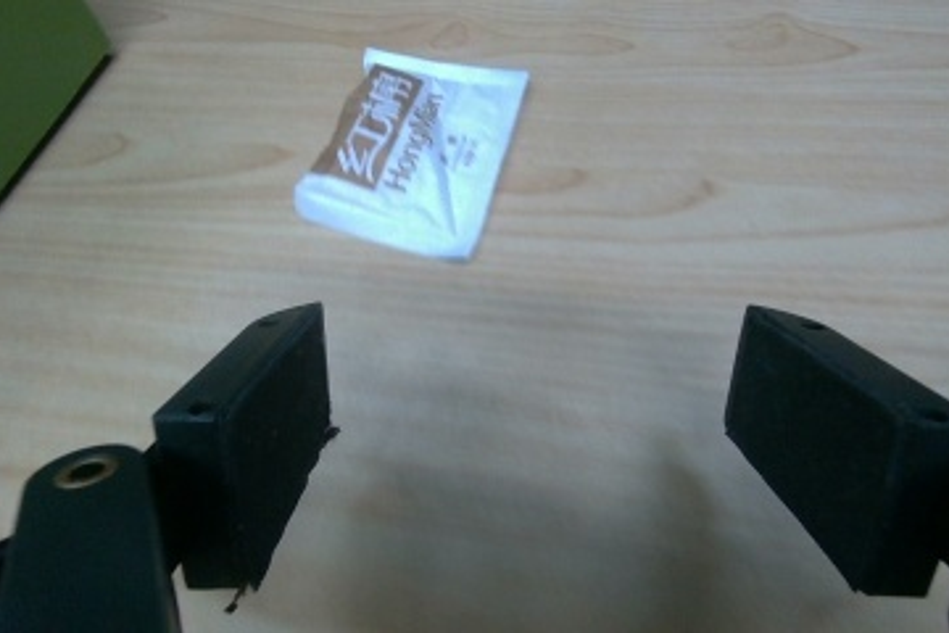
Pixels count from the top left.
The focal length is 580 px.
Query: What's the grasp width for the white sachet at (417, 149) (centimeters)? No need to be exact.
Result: 5
